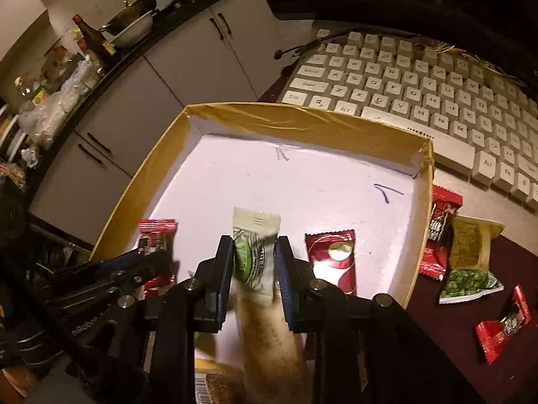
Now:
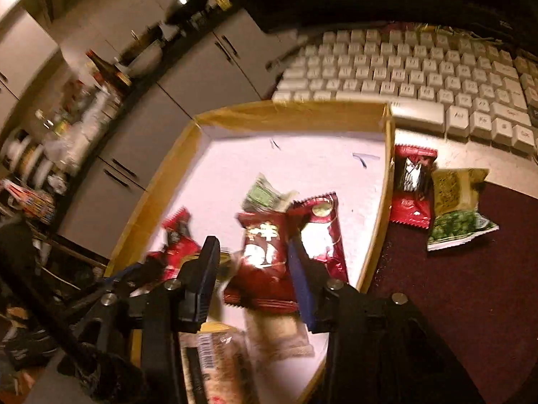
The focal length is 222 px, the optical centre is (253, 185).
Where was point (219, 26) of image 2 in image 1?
[218, 2]
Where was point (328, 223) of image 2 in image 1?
[345, 269]
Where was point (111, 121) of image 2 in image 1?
[90, 92]
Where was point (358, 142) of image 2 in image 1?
[381, 171]
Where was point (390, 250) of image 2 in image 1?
hidden
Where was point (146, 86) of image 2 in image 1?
[132, 58]
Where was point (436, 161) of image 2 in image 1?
[459, 209]
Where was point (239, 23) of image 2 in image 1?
[238, 3]
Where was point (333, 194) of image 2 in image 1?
[352, 232]
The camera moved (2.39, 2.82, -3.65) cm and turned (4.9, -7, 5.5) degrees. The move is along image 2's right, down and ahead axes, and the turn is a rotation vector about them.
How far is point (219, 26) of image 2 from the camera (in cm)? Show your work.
Same point in image 1: (218, 2)
Lens distortion: too large to triangulate
Depth ~ 87.4 cm
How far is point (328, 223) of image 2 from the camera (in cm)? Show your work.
Same point in image 1: (345, 269)
Lens distortion: too large to triangulate
Depth ~ 14.5 cm
